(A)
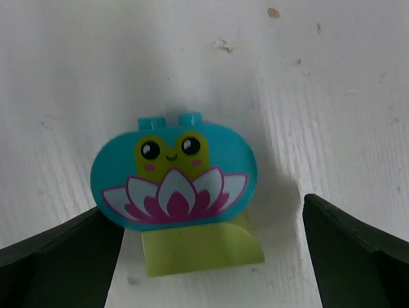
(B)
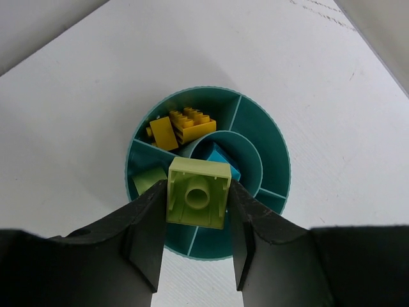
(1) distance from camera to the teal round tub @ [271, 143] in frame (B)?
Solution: approximately 24.8cm
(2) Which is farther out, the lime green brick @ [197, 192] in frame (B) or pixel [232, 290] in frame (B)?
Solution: pixel [232, 290] in frame (B)
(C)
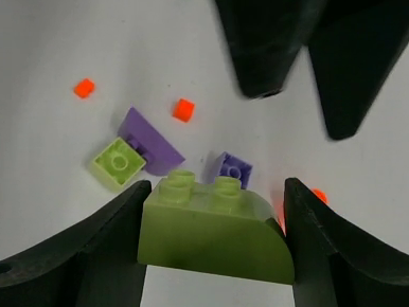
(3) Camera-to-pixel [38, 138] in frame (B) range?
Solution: approximately 25.8cm
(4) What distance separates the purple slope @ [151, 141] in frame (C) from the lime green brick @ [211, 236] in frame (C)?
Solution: approximately 23.5cm
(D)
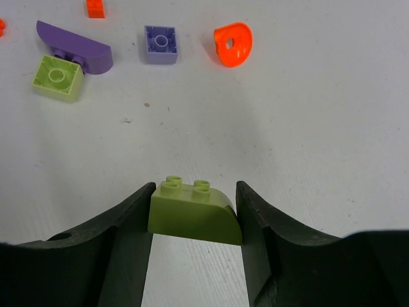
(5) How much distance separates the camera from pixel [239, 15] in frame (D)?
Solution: approximately 31.6cm
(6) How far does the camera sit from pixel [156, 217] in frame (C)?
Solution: approximately 12.5cm
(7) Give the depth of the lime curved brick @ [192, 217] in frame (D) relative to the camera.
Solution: approximately 12.4cm
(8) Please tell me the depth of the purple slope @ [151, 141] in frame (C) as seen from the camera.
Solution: approximately 35.2cm
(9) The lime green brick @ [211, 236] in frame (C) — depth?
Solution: approximately 12.5cm
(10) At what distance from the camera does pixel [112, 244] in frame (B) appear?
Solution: approximately 6.2cm
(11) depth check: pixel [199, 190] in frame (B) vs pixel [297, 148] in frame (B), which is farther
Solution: pixel [297, 148] in frame (B)
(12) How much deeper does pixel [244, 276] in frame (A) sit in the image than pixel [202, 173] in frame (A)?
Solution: approximately 3.8cm
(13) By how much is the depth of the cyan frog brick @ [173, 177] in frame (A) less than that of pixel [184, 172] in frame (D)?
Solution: 13.8cm
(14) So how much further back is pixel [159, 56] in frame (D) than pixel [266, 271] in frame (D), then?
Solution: approximately 18.6cm
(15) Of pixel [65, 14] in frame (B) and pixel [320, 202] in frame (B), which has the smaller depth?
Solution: pixel [65, 14] in frame (B)
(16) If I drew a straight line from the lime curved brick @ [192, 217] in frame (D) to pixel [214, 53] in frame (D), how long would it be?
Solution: approximately 22.9cm
